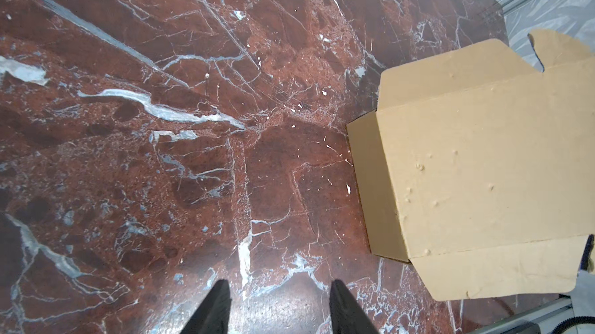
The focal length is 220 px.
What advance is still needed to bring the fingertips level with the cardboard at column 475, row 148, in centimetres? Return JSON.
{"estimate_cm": 11.8}
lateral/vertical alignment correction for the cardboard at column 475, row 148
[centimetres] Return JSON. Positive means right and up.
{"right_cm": 17.0, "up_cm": 1.2}
